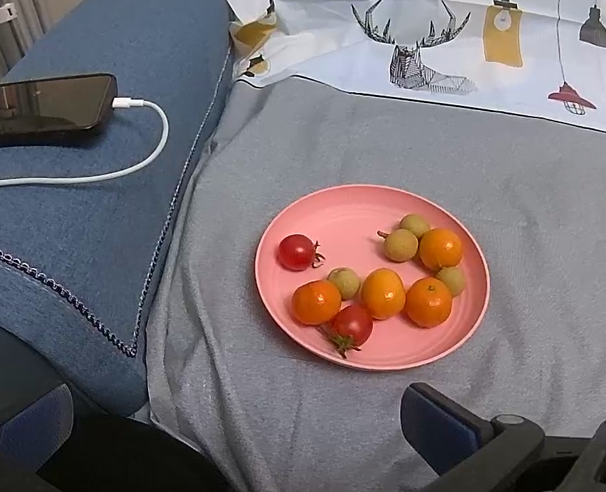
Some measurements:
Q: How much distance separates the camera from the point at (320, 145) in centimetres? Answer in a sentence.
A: The point at (320, 145) has a depth from the camera of 55.8 cm.
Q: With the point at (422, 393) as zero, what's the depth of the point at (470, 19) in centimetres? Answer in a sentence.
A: Relative to the point at (422, 393), the point at (470, 19) is further back by 55.3 cm.
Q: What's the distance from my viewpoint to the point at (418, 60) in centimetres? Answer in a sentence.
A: From the look of it, the point at (418, 60) is 67.8 cm from the camera.
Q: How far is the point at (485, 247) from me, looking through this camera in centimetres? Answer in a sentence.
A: From the lens, the point at (485, 247) is about 46.2 cm away.
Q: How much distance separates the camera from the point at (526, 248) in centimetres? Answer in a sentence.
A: The picture puts the point at (526, 248) at a depth of 46.2 cm.
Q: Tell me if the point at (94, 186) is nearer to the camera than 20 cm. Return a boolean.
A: False
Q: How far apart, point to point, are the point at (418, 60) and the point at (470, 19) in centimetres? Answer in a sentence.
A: The Euclidean distance from the point at (418, 60) to the point at (470, 19) measures 12.0 cm.
